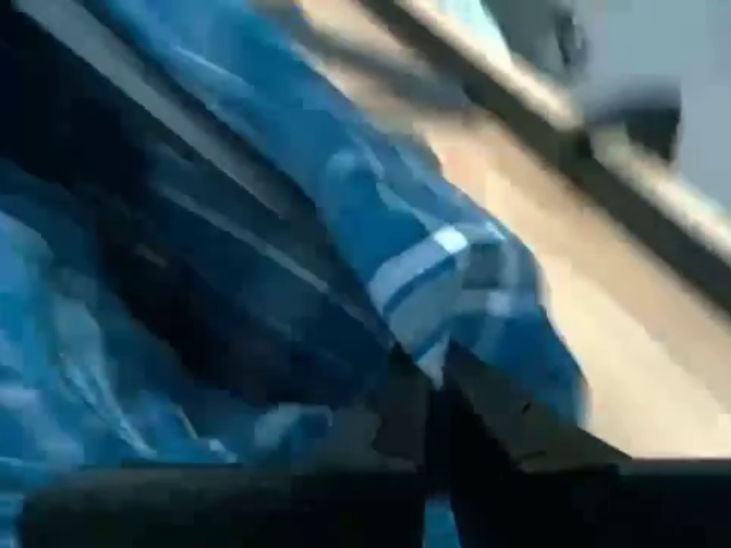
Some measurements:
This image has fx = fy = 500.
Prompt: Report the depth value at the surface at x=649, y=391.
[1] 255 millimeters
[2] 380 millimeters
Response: 1

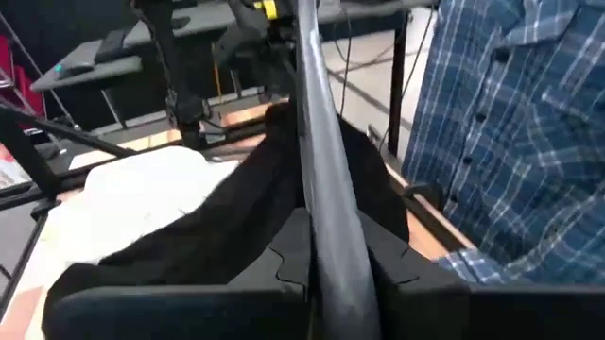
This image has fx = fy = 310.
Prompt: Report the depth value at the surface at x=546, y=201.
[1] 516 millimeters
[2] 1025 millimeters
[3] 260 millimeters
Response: 1

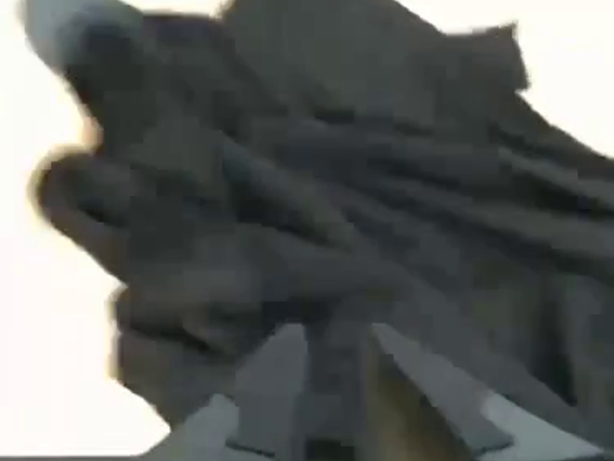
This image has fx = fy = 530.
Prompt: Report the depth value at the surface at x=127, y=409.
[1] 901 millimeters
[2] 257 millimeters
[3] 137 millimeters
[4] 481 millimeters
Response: 2

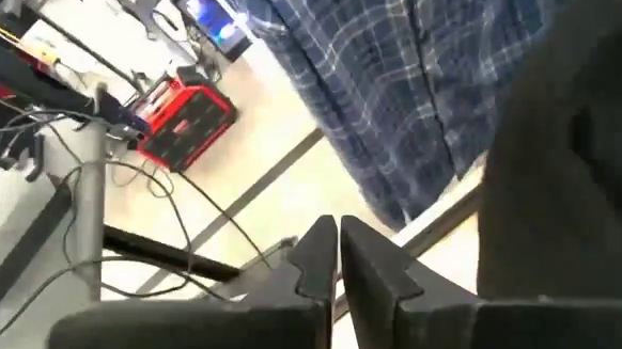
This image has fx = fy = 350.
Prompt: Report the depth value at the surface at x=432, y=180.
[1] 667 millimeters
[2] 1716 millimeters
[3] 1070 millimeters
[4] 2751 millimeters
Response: 1

